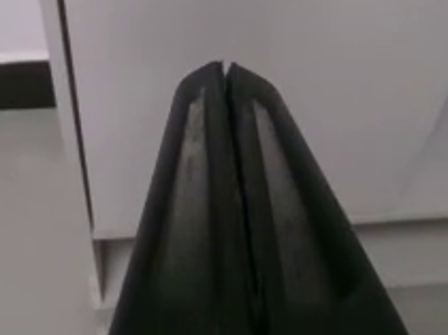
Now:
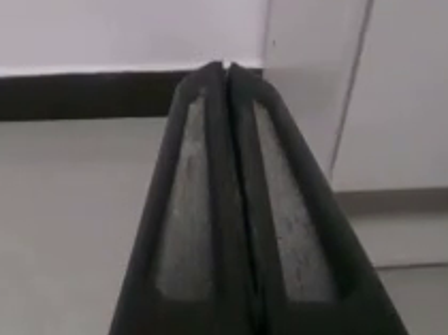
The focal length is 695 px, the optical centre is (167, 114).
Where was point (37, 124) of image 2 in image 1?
out of view
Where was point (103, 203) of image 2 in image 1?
out of view
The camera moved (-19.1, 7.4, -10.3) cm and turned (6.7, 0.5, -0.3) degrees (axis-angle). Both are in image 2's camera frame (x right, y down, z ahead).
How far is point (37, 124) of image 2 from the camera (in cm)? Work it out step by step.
Same point in image 1: out of view, so can't triangulate
Depth by eye ≈ 78.0 cm
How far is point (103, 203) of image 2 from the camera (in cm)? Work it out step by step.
Same point in image 1: out of view, so can't triangulate
Depth by eye ≈ 71.0 cm
